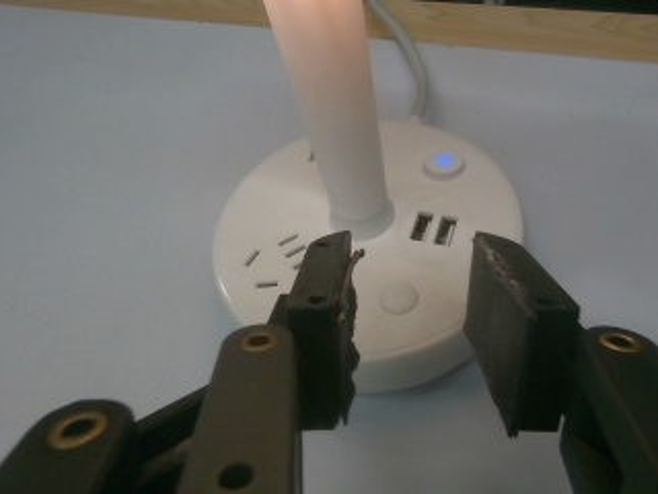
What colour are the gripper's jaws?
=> The gripper's jaws are black.
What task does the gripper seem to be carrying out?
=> It seems to be reaching toward a lamp with a built-in power outlet, perhaps to operate it or plug something in.
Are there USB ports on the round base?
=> Yes, there are two USB ports on the base.
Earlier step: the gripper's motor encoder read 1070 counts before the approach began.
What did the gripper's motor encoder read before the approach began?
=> The motor encoder read 1070 counts.
Distance from camera to the spot at column 173, row 223: does it exceed 52 cm? True or false?
=> False
What's the camera depth reading for the stem at column 334, row 114? Tell me briefly.
=> Approximately 12.0 cm.
Give me the depth of the round white button at column 397, row 299. Tell me briefly.
=> It's 14.0 cm away.
